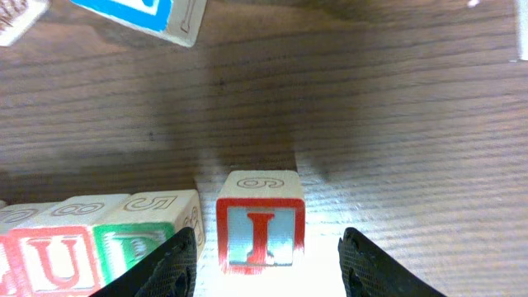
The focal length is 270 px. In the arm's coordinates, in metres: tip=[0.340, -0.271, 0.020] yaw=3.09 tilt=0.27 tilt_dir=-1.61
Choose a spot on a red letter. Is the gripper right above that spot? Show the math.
Red letter: pixel (261, 219)
Where the gripper would land: (263, 243)
Error right in the image: about -0.002 m
Error up in the image: about 0.012 m
Image right, in the arm's axes = (cos(yaw), sin(yaw)) = (cos(3.09), sin(3.09)) = (-0.999, 0.052)
Image up, in the arm's axes = (-sin(yaw), cos(yaw)) = (-0.052, -0.999)
Move = error right * image right + error up * image up = -0.002 * (-0.999, 0.052) + 0.012 * (-0.052, -0.999) = (0.001, -0.012) m
Goal = tip + move = (0.340, -0.271) + (0.001, -0.012) = (0.341, -0.283) m
Length of the move = sqrt(0.001^2 + (-0.012)^2) = 0.012 m
Lined up (within 0.02 m)? 0.012 < 0.02, so yes
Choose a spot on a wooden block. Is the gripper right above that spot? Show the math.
Wooden block: pixel (52, 238)
Where the gripper would land: (263, 243)
Error right in the image: about -0.075 m
Error up in the image: about 0.001 m
Image right, in the arm's axes = (cos(yaw), sin(yaw)) = (cos(3.09), sin(3.09)) = (-0.999, 0.052)
Image up, in the arm's axes = (-sin(yaw), cos(yaw)) = (-0.052, -0.999)
Move = error right * image right + error up * image up = -0.075 * (-0.999, 0.052) + 0.001 * (-0.052, -0.999) = (0.075, -0.005) m
Goal = tip + move = (0.340, -0.271) + (0.075, -0.005) = (0.415, -0.276) m
Length of the move = sqrt(0.075^2 + (-0.005)^2) = 0.075 m
Lined up (within 0.02 m)? 0.075 >= 0.02, so no
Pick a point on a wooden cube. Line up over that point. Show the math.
Wooden cube: pixel (17, 213)
Where the gripper would land: (263, 243)
Error right in the image: about -0.104 m
Error up in the image: about 0.002 m
Image right, in the arm's axes = (cos(yaw), sin(yaw)) = (cos(3.09), sin(3.09)) = (-0.999, 0.052)
Image up, in the arm's axes = (-sin(yaw), cos(yaw)) = (-0.052, -0.999)
Move = error right * image right + error up * image up = -0.104 * (-0.999, 0.052) + 0.002 * (-0.052, -0.999) = (0.104, -0.007) m
Goal = tip + move = (0.340, -0.271) + (0.104, -0.007) = (0.444, -0.278) m
Length of the move = sqrt(0.104^2 + (-0.007)^2) = 0.104 m
Lined up to begin with (within 0.02 m)? 0.104 >= 0.02, so no
